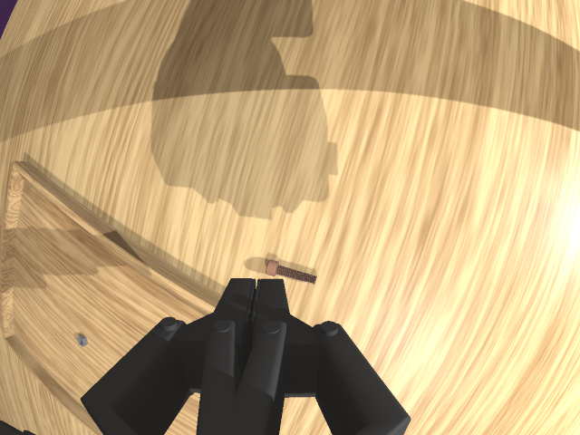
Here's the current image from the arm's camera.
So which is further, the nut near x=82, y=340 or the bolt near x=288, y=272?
nut

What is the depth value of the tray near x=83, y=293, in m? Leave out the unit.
0.208

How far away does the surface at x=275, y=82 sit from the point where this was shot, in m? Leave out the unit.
0.170

